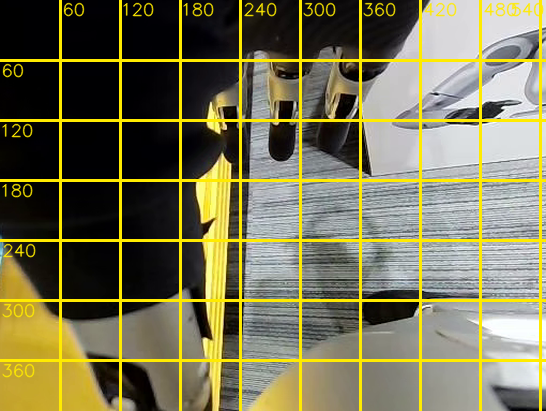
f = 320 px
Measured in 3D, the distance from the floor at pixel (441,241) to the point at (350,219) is 5.8 inches.
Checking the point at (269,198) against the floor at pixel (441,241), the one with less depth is the floor at pixel (441,241).
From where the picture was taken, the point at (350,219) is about 23.1 inches away.
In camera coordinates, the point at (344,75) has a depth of 4.9 inches.
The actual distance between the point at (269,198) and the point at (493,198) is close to 14.9 inches.
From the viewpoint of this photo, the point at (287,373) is 3.1 inches away.
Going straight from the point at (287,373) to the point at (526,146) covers 21.1 inches.
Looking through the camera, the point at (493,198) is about 20.3 inches away.
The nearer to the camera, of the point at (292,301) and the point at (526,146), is the point at (526,146).
